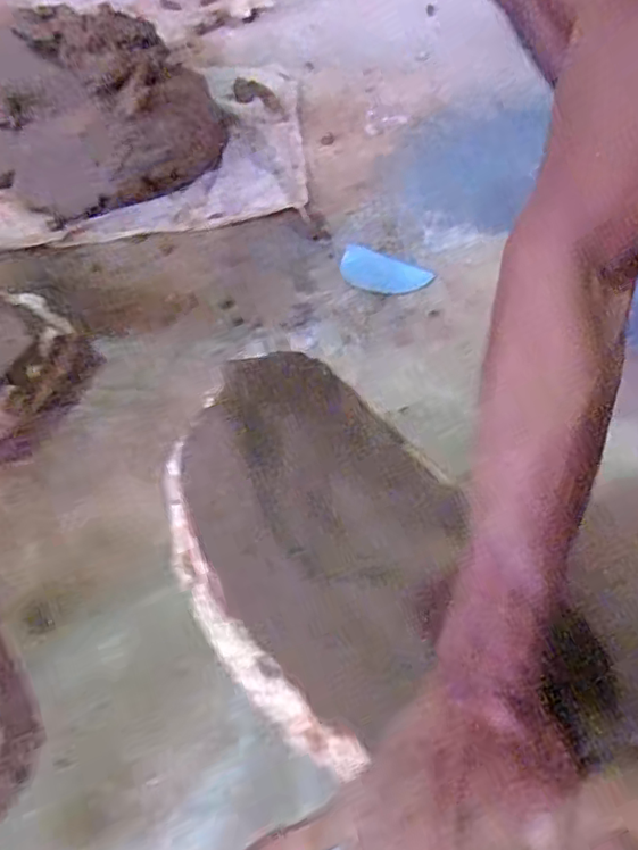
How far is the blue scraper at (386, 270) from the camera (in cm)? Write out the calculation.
Edges: (342, 252), (430, 284)
Actual span: about 10.7 cm
Span in the image = sqrt((430 - 342)^2 + (284 - 252)^2) = 94 px
Focal length: about 660 px
Depth = focal length * actual span / span in the image = 660 * 10.7 / 94 = 75.1 cm
